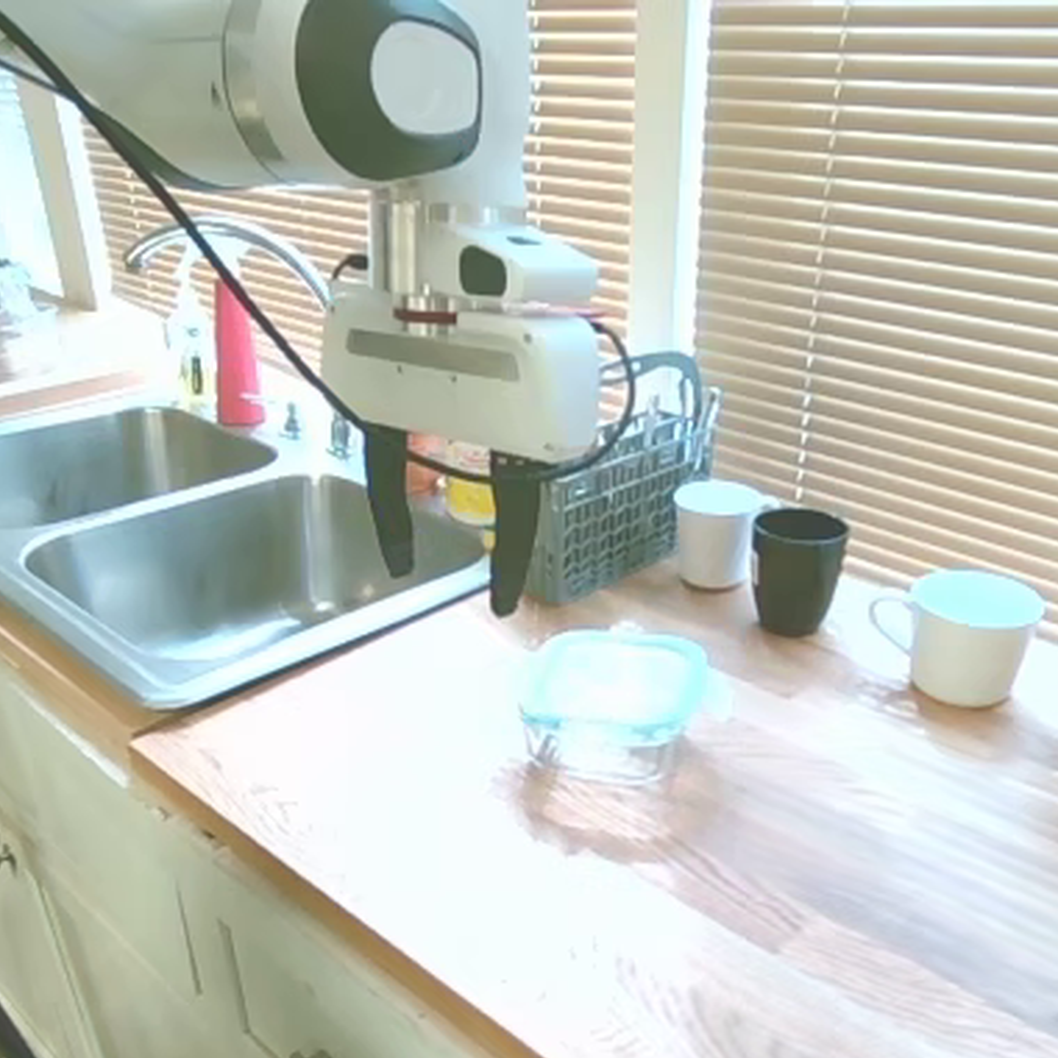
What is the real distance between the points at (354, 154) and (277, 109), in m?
0.036
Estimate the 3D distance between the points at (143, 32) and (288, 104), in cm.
9.7
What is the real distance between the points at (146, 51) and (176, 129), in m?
0.034
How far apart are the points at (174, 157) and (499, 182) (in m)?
0.161
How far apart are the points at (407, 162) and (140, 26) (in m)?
0.139
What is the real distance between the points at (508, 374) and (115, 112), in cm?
22.0
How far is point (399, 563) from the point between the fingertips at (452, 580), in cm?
4.1
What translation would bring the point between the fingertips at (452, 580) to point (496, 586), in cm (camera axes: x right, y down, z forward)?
3.0, 0.7, -4.1
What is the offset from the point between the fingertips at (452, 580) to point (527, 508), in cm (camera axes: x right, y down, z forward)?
4.9, -3.7, -5.2
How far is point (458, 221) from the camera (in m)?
0.557
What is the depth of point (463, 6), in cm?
51.6
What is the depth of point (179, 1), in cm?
49.5
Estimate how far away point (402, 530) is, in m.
0.687
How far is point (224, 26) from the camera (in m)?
0.475
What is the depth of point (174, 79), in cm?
49.8
